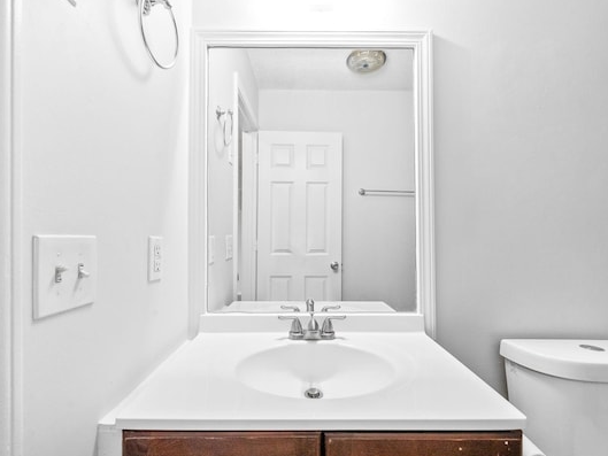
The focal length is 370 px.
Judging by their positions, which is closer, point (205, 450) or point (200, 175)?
point (205, 450)

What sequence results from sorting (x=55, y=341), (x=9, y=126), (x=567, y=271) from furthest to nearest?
(x=567, y=271) > (x=55, y=341) > (x=9, y=126)

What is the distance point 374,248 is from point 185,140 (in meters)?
0.67

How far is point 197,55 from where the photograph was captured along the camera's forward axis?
1.16 m

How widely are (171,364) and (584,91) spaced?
4.67 feet

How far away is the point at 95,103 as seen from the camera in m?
0.65

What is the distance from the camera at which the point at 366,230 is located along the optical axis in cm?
117

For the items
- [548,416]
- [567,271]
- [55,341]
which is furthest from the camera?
[567,271]

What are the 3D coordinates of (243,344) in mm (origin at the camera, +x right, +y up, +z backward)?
(-167, -320, -1016)

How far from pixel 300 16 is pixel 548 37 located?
2.54 ft

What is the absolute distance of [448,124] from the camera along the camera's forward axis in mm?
1152

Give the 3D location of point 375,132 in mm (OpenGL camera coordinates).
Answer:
(227, 302, -1174)

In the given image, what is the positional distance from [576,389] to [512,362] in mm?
164

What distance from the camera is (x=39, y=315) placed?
0.50m

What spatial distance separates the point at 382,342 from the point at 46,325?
78 centimetres

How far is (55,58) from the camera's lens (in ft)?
1.80

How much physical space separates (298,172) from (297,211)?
0.12 meters

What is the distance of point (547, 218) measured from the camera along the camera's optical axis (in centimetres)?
114

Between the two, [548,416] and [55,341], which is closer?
[55,341]

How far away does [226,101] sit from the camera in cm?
119

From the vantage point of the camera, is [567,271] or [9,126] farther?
[567,271]

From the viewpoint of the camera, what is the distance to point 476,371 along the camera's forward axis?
3.73 feet

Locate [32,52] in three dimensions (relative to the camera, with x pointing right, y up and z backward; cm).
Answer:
(-36, 24, -50)
